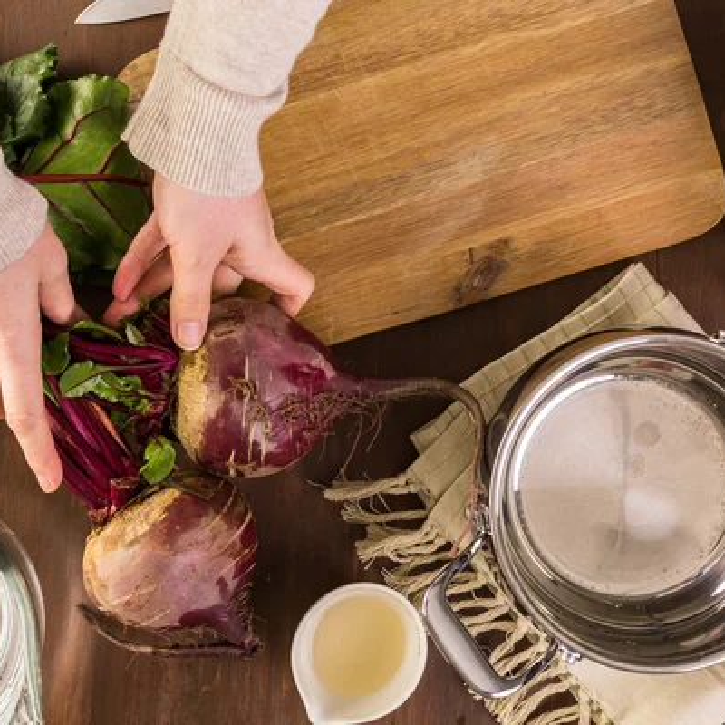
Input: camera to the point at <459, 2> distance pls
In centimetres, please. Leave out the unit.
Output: 80.0
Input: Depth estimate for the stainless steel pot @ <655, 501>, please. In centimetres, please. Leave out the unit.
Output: 80.8
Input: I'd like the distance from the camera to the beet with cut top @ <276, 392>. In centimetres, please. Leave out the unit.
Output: 76.6
